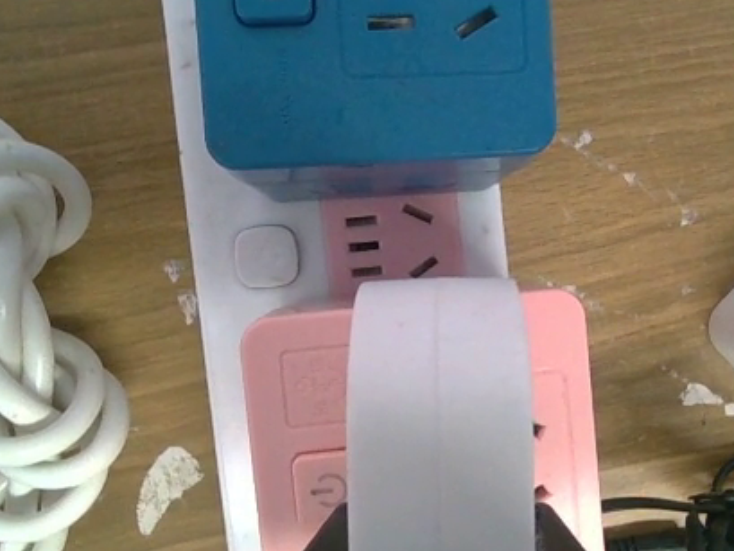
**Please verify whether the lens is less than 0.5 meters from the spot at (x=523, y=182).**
yes

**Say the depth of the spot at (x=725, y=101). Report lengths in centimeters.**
20.6 centimeters

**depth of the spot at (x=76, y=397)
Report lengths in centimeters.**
18.1 centimeters

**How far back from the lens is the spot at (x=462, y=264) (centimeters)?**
17.7 centimeters

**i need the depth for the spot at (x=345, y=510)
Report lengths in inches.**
3.5 inches

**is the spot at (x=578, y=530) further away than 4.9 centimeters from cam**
yes

